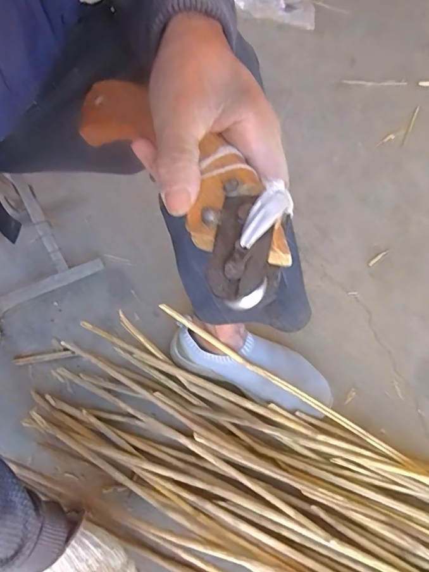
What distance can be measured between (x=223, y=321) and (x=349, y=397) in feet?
0.861

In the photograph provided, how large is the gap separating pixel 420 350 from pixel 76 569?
1.956ft

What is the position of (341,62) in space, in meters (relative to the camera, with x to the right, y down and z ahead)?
(0.350, -0.615, 1.137)

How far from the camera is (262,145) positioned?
23.6cm

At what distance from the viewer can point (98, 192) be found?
3.005ft

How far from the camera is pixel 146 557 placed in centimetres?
55.8

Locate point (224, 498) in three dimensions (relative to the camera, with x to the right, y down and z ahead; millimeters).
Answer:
(14, 295, 573)

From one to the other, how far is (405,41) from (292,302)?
1101 millimetres

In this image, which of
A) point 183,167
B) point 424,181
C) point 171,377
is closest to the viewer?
point 183,167

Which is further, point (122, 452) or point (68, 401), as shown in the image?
point (68, 401)

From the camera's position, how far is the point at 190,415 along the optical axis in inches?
24.88

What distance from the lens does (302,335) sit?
0.736 meters

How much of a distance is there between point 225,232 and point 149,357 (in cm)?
49.2

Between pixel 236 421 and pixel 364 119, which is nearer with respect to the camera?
pixel 236 421

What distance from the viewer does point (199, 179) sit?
0.231m

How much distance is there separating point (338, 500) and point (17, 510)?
0.402 meters

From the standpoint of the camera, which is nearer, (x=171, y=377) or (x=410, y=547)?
(x=410, y=547)

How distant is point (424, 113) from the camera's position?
1030 millimetres

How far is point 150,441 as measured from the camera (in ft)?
2.067

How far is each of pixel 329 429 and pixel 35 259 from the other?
0.641 meters

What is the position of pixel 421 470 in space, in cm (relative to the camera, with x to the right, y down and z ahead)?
(28.7, 25.7, 57.4)

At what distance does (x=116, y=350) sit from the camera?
2.353 ft

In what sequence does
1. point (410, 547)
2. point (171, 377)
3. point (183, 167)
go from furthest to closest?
point (171, 377) → point (410, 547) → point (183, 167)
